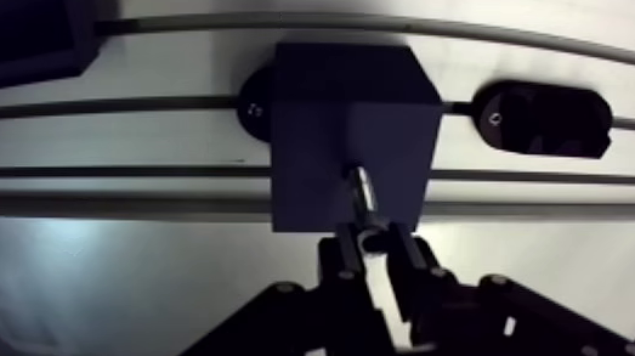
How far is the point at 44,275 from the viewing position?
335mm

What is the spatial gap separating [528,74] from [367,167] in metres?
0.132

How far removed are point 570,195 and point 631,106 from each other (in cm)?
8.5

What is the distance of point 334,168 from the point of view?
0.210m

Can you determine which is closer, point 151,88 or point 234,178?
point 151,88

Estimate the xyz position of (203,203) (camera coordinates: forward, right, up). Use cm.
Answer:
(30.8, -7.7, -1.7)

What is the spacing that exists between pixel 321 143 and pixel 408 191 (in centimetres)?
5.0

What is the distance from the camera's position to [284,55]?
0.755 feet

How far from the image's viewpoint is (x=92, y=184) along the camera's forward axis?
0.296 metres

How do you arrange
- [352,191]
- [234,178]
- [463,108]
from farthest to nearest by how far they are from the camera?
[234,178] → [463,108] → [352,191]

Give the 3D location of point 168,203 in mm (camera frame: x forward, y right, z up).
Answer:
(307, -102, -17)

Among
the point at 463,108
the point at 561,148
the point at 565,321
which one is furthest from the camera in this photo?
the point at 463,108

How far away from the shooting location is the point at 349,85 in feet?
0.673

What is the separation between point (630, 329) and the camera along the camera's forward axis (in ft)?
1.411

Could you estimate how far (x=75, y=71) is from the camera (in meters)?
0.213

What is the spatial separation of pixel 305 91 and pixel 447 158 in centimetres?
13.4

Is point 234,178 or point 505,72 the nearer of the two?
point 505,72

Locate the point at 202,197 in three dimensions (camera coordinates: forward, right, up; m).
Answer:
(0.308, -0.078, -0.013)

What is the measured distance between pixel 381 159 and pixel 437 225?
0.128 metres

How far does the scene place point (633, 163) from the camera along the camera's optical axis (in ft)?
0.995

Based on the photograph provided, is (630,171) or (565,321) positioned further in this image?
(630,171)

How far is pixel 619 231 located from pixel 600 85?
0.142 m

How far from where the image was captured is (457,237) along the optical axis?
325 mm
